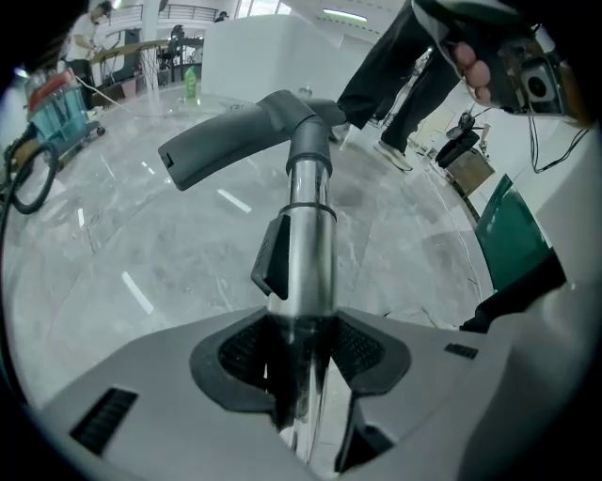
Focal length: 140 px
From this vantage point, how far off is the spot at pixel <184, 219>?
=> 20.3 centimeters
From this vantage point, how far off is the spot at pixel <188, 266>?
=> 17.3 centimeters
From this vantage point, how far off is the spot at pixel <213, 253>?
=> 19.4 centimeters
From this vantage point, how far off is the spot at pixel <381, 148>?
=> 73.7 centimeters
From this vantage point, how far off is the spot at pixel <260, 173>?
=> 31.1 centimeters
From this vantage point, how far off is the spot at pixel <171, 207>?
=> 20.5 centimeters
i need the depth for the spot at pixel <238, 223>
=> 23.1 centimeters
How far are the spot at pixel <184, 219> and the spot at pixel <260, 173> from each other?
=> 19.1 centimeters
